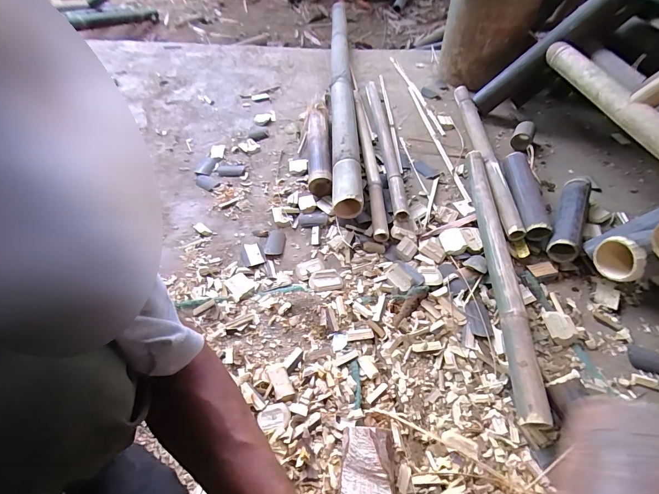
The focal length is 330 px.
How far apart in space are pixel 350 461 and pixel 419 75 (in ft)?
4.139

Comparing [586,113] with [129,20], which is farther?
[129,20]

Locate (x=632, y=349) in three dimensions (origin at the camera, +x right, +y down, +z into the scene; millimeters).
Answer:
(540, 184, 587)

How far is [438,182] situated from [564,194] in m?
0.283

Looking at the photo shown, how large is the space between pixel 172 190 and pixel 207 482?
704 mm

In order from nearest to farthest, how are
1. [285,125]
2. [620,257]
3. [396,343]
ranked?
[620,257] → [396,343] → [285,125]

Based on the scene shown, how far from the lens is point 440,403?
525mm

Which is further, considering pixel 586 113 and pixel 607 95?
pixel 586 113

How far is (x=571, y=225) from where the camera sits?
67.8cm

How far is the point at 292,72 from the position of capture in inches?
47.36

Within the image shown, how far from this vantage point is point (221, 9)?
2031mm

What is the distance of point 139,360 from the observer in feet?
0.744

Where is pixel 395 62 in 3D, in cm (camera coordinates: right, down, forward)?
(25.6, -72.1, 128.1)

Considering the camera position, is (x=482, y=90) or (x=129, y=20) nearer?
(x=482, y=90)

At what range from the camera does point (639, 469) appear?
0.434ft

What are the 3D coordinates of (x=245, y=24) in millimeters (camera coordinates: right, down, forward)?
(-476, -1262, 1851)

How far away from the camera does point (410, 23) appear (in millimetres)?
1886

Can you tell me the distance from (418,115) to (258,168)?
0.542 meters

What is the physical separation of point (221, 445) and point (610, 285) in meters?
0.762

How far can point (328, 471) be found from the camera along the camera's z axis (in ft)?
1.522

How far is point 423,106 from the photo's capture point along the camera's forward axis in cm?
105.7

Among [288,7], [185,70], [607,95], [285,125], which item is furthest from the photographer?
[288,7]

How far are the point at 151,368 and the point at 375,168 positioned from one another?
2.292 feet
